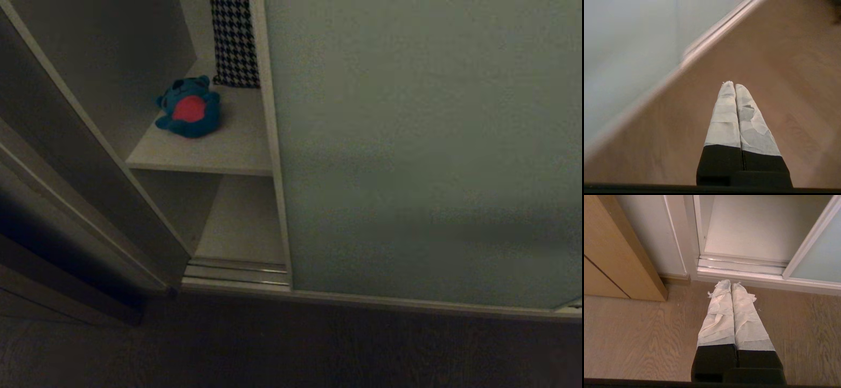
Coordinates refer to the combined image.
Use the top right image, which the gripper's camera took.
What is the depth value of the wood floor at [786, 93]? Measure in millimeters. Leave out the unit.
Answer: 1004
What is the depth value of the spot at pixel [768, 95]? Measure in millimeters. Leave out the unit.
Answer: 972
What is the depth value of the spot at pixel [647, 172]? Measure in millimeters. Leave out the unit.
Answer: 731
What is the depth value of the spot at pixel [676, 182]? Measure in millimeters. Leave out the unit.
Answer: 742
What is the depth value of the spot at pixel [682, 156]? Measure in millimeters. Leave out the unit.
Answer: 779
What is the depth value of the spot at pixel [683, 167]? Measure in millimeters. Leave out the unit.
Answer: 768
